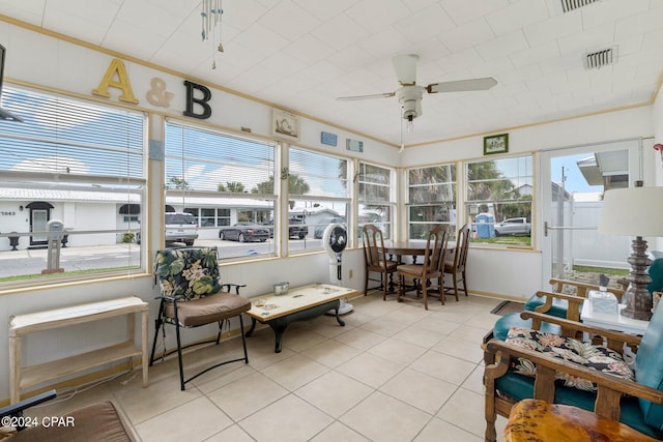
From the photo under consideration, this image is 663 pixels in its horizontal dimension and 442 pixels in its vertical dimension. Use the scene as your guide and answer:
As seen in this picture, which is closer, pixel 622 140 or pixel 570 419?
pixel 570 419

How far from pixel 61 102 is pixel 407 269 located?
4120 mm

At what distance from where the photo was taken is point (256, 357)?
276cm

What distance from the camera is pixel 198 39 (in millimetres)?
2316

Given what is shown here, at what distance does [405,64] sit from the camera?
2.50m

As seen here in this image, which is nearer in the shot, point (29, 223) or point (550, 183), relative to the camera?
point (29, 223)

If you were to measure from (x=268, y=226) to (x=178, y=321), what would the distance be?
5.26ft

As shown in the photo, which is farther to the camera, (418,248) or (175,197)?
(418,248)

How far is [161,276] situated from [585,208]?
505cm

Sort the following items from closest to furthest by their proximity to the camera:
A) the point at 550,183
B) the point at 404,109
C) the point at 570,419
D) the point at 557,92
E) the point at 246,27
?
1. the point at 570,419
2. the point at 246,27
3. the point at 404,109
4. the point at 557,92
5. the point at 550,183

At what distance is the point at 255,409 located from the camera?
6.60 ft

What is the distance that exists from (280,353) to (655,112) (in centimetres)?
490

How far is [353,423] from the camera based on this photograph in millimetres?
1869

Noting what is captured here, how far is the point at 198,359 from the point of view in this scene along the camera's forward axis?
2.71 meters

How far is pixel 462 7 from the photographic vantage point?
196 cm

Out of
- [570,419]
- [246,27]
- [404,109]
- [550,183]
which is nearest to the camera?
[570,419]

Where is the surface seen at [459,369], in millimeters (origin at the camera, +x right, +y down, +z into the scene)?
(1088, 1260, 2525)

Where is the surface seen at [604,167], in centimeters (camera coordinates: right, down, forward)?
(357, -71, 389)

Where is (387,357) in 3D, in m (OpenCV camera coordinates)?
(0.52, 1.26, 2.74)

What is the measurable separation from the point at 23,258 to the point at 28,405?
1661mm

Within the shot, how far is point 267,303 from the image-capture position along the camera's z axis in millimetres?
3176

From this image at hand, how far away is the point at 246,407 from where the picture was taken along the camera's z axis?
6.67 feet

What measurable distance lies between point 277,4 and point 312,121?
2.18 m
